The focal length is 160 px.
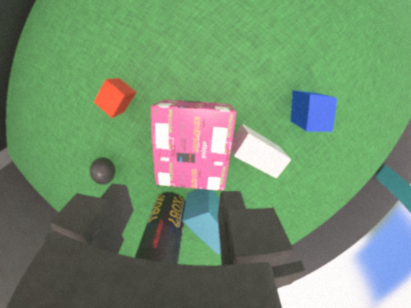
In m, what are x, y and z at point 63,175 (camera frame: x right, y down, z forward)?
(-0.309, 0.048, 0.249)

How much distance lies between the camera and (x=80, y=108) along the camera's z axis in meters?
0.188

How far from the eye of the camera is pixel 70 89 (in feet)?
0.570

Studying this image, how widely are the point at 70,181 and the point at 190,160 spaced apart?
28.7 centimetres

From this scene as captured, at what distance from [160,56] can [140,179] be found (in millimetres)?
184

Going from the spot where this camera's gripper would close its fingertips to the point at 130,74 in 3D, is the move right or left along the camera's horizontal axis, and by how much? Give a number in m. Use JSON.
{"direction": "left", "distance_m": 0.075}

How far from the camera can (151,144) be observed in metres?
0.213

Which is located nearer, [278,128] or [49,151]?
[278,128]

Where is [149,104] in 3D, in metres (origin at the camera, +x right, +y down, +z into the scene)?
(-0.071, -0.063, 0.189)

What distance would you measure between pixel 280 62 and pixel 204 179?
0.558 feet

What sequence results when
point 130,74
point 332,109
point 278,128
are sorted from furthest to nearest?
point 278,128 → point 130,74 → point 332,109

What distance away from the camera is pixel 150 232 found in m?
0.172

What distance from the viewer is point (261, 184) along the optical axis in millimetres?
238

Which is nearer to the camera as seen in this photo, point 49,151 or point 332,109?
point 332,109

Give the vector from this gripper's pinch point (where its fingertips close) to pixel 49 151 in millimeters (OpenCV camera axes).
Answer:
(-304, -36, 130)

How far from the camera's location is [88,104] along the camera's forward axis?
186 mm

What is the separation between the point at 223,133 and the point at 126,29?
7.12 inches

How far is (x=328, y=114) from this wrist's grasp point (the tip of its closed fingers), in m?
0.186

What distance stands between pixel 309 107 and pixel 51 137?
420mm

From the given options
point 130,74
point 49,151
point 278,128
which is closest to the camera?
point 130,74

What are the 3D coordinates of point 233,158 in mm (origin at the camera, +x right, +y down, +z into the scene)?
(38, 6, 219)

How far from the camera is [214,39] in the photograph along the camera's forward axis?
152mm

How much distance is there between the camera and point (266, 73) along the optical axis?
0.167m

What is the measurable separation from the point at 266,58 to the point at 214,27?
71 mm

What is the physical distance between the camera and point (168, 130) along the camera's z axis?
0.154 metres

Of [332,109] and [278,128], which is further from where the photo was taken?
[278,128]
